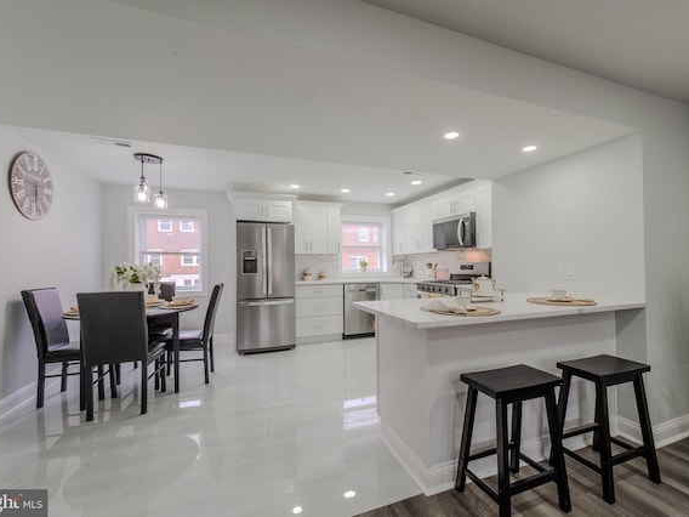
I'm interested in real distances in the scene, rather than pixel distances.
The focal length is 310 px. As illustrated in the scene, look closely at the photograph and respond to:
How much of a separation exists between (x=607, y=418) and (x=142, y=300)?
10.8 ft

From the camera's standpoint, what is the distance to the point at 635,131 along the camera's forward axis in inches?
82.6

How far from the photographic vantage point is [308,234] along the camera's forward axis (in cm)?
540

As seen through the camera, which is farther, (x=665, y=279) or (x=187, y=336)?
(x=187, y=336)

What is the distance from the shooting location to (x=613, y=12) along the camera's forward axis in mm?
1426

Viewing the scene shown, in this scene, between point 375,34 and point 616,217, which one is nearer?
point 375,34

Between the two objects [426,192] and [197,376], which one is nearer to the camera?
[197,376]

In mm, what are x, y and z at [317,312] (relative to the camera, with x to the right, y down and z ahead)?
(-437, 874, 5114)

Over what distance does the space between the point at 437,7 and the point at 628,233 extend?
198 centimetres

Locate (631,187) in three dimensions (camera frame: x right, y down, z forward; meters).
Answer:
(1.99, -0.49, 2.14)

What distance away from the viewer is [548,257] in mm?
2725

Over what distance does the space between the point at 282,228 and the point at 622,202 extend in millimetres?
3917

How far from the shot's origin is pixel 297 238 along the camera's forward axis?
5349 millimetres

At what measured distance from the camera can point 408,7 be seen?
1.42m

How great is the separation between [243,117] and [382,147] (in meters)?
1.03

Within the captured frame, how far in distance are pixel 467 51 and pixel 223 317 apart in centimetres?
487

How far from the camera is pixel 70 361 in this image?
2757 millimetres

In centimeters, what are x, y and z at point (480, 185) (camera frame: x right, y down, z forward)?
(172, -92, 392)

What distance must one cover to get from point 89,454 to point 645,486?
11.1ft

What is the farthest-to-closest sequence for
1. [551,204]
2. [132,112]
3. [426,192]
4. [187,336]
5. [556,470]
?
[426,192] > [187,336] > [551,204] > [132,112] > [556,470]

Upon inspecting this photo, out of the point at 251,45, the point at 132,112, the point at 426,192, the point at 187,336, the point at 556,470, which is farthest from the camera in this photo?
the point at 426,192

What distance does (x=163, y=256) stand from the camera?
16.2ft

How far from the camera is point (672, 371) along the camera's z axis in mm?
2192
